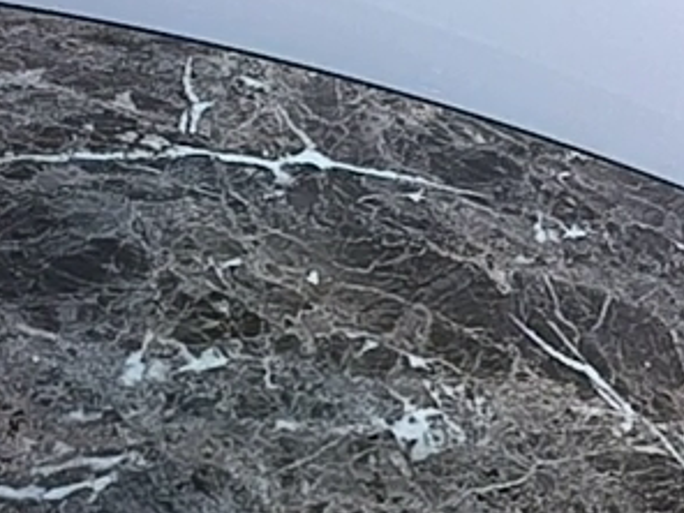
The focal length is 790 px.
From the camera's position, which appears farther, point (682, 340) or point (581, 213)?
point (581, 213)

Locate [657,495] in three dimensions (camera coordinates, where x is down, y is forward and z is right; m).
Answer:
(0.109, 0.343, 0.151)

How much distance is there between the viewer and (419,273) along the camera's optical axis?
387mm

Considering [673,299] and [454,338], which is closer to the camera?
[454,338]

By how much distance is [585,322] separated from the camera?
408 millimetres

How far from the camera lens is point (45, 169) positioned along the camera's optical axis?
0.352 meters

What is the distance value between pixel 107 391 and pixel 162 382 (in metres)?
0.022

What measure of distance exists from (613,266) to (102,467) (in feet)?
1.038

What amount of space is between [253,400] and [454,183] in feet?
0.656

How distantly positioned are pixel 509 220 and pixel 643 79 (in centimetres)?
17.5

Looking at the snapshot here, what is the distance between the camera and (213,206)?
0.370m

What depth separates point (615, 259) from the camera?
0.458m

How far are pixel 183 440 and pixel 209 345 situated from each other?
1.83 inches

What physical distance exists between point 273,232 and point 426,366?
3.73 inches

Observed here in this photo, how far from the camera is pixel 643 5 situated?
0.481 meters

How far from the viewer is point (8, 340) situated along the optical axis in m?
0.284

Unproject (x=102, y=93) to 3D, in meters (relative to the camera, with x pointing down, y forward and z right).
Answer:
(-0.088, 0.401, -0.125)

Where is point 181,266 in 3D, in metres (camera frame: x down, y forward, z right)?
(0.004, 0.339, -0.069)

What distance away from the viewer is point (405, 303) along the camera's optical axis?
1.212 ft

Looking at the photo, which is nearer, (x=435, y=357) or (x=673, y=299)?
(x=435, y=357)

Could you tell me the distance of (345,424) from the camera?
31.1 centimetres

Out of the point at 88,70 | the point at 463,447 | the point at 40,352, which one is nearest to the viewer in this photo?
the point at 40,352

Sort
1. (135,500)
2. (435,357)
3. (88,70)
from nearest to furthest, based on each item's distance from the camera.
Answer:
(135,500) < (435,357) < (88,70)
